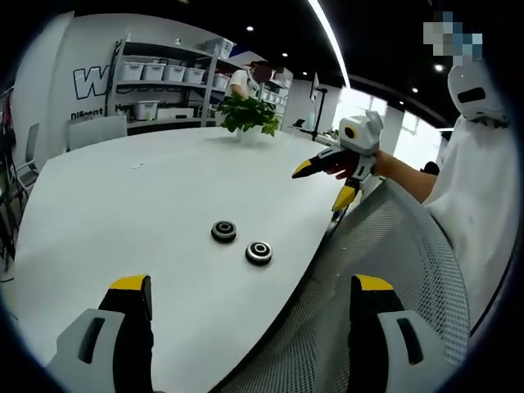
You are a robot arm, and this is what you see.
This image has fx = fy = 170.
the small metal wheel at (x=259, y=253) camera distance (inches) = 10
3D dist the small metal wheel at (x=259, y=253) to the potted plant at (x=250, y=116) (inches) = 32
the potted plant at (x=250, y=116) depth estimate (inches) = 34
